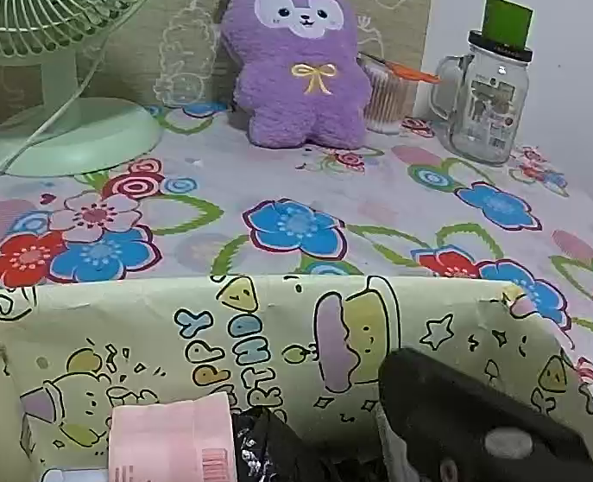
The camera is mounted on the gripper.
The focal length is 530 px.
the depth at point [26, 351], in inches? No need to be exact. About 6 inches.
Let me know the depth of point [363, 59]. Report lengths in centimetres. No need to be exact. About 61 centimetres.
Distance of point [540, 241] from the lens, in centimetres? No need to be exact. About 45 centimetres.
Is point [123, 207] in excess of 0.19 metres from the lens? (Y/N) Y.
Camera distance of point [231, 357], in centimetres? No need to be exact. About 17 centimetres.
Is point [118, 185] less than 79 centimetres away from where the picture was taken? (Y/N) Y.
